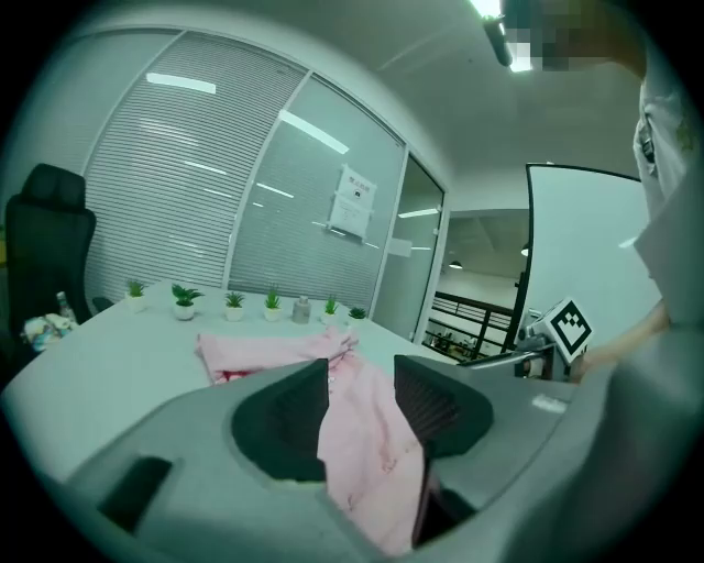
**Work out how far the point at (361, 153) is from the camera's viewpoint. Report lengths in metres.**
The point at (361, 153) sits about 1.114 metres away.

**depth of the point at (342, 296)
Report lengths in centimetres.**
124.0 centimetres.

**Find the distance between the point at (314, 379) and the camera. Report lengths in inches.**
Looks like 3.0 inches.

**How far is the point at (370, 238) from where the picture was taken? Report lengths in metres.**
Somewhere near 1.301 metres.

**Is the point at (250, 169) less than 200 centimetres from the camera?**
yes

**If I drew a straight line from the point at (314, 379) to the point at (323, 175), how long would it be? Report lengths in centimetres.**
They're about 118.7 centimetres apart.

